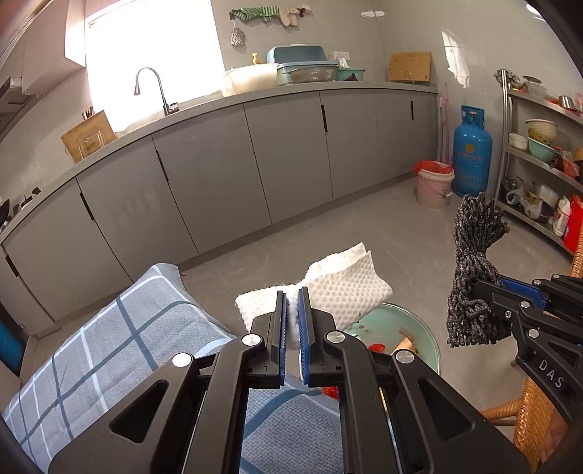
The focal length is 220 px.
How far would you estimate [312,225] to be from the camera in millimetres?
1283

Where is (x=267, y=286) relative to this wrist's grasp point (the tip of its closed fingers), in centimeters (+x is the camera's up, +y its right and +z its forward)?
(-16.9, -9.4, 84.0)

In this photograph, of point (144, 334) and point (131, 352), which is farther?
point (144, 334)

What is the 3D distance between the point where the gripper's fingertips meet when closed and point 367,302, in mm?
53

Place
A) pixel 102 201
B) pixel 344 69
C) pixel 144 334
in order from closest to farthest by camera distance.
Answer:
pixel 144 334, pixel 102 201, pixel 344 69

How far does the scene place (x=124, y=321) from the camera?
26.9 cm

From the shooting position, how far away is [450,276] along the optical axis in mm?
790

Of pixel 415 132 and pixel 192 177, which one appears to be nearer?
pixel 192 177

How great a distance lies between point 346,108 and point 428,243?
2.764 feet

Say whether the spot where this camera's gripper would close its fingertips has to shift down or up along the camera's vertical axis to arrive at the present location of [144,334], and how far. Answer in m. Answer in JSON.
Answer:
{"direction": "down", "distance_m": 0.098}

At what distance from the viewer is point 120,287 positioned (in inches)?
38.02

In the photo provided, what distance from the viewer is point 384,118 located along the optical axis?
1.201 m

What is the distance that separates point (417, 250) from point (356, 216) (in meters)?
0.429

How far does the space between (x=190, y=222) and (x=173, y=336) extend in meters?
0.860

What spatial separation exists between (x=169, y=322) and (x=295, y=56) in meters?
1.545

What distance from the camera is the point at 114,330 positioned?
0.253 m

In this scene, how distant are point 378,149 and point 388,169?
191 millimetres

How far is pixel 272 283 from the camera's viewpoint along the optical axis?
0.979 metres

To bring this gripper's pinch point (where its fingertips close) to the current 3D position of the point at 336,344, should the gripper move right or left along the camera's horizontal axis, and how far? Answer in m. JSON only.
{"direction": "right", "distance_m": 0.017}

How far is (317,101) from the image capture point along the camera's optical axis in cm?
98.5

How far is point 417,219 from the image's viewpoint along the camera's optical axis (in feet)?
3.805

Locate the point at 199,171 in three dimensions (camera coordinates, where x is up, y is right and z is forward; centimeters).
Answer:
(30.3, -40.0, 91.8)

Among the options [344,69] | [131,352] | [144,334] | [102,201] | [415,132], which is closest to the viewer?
[131,352]

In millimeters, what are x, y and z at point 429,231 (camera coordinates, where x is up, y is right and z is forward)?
(43, 765, 1056)

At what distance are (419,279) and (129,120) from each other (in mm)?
1826

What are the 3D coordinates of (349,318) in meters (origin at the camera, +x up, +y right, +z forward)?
(-0.050, 0.038, 0.132)

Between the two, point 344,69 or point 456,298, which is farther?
point 344,69
